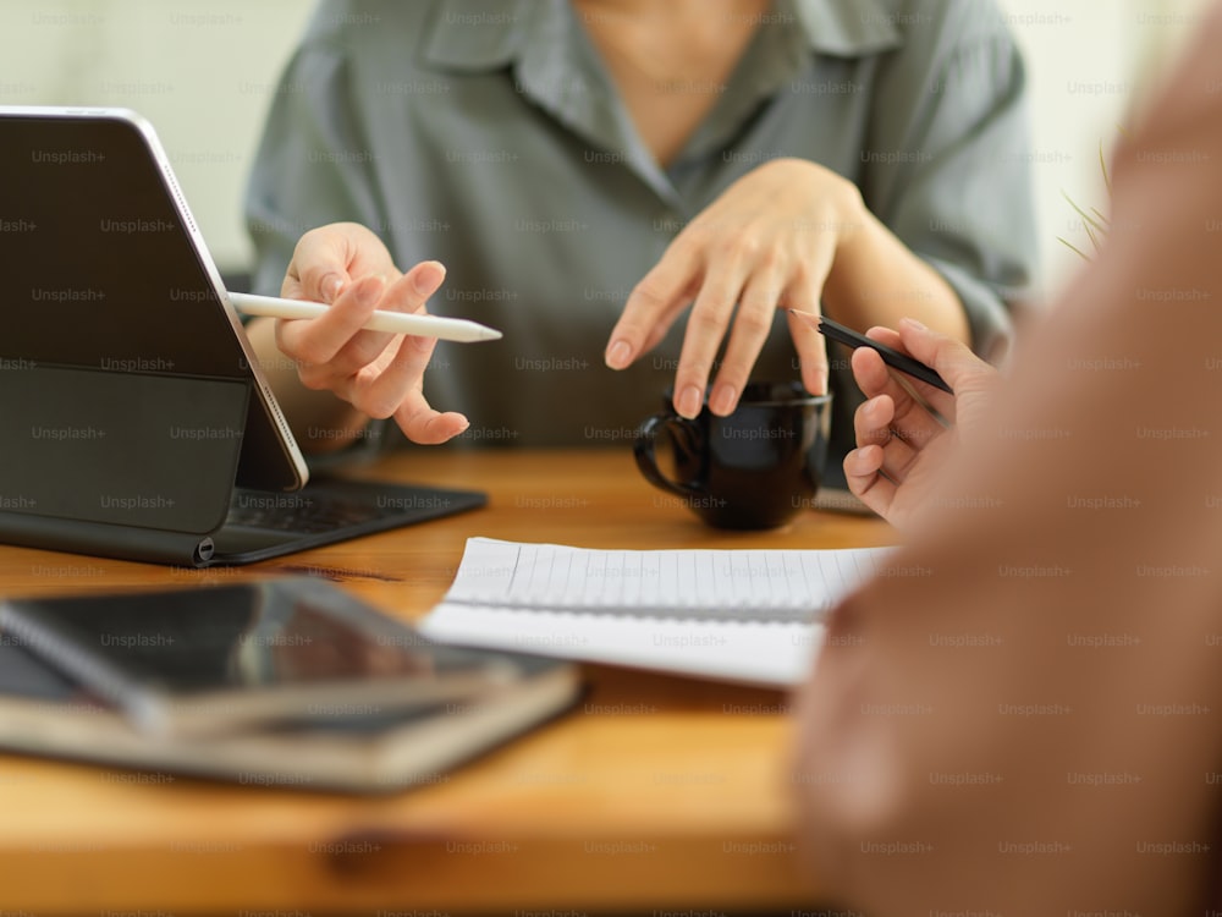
For a two-finger grasp, how wide is the white stylus? Tell me briefly.
I'd put it at 0.009m.
Measure the width of the black coffee mug from the image. Tell me briefly.
About 0.082m across.
What depth does the camera see the white stylus at? Tell me briefly.
Estimated at 0.989m.
Give me the range from the camera to the black coffee mug. Tell me briefly.
The black coffee mug sits about 1.037m away.
